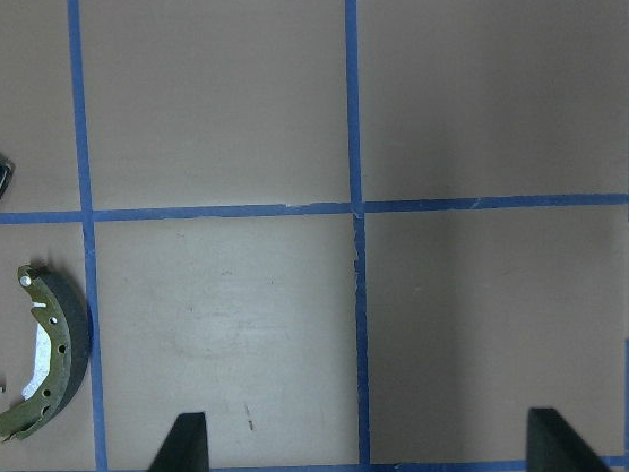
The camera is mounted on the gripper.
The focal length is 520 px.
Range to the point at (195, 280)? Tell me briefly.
Looks like 0.47 meters.

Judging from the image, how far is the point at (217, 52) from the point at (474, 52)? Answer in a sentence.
That's roughly 0.22 meters.

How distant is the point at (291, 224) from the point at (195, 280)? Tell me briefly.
Roughly 0.10 meters.

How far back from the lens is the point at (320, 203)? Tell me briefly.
0.46 meters.

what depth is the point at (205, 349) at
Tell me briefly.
Around 0.47 meters.

